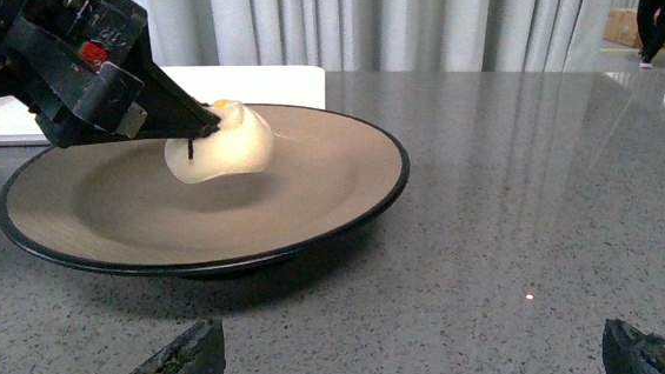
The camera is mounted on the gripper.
Query: In a straight line, how far is the plate at (x=101, y=207) from the fingertips?
Result: 23 centimeters
